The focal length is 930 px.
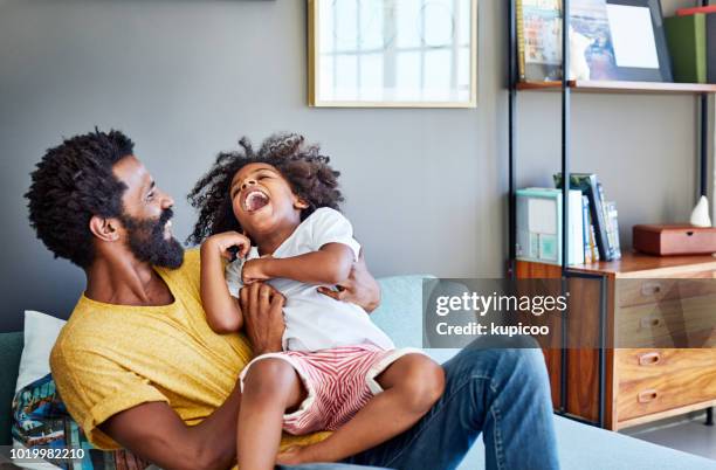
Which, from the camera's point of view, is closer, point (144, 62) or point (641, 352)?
point (144, 62)

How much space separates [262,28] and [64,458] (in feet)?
4.31

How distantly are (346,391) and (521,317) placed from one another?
5.06 ft

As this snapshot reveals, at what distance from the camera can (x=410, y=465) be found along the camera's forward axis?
1754 mm

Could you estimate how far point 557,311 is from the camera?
10.1ft

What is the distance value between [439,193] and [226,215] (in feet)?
3.58

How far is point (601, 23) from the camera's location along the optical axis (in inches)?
128

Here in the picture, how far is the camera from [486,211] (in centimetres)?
313

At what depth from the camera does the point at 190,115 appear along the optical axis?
8.30 feet

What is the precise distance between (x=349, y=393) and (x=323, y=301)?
0.75 feet

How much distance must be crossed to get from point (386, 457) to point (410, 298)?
752mm

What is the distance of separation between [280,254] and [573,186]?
1467 millimetres

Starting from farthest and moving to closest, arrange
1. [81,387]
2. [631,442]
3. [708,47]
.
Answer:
[708,47], [631,442], [81,387]

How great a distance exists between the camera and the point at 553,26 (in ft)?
10.1

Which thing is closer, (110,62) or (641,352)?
(110,62)

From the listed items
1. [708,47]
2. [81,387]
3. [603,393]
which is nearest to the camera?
[81,387]

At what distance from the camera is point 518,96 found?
10.4 feet

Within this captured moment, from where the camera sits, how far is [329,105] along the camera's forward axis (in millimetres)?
2715

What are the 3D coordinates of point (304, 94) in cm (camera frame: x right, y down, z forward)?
(-16, -41, 270)

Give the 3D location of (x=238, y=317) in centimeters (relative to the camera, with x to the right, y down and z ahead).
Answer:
(-24, 17, 190)

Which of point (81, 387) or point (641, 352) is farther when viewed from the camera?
point (641, 352)

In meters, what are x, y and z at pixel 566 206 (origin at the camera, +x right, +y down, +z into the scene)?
(0.67, -0.09, 2.98)

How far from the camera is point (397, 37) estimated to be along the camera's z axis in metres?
2.85
